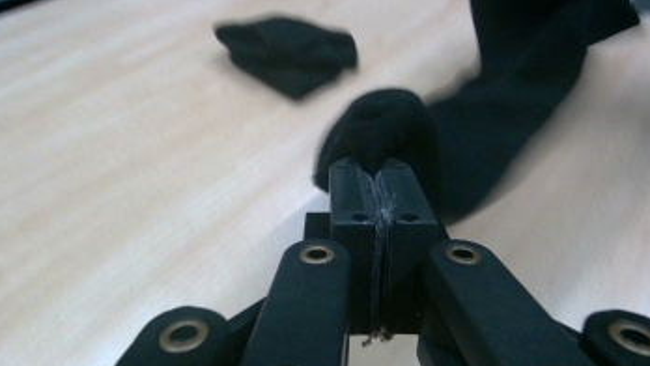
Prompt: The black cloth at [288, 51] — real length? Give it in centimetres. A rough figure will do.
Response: 10

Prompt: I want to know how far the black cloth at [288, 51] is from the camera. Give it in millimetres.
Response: 301

